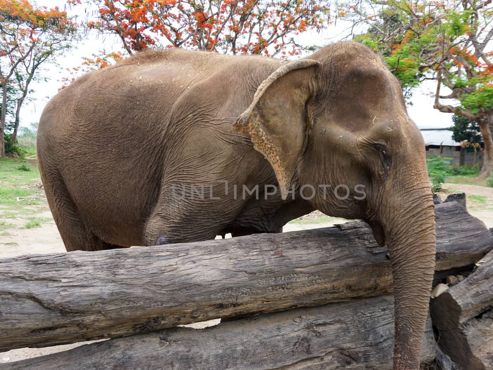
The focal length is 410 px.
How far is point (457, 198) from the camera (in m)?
3.361
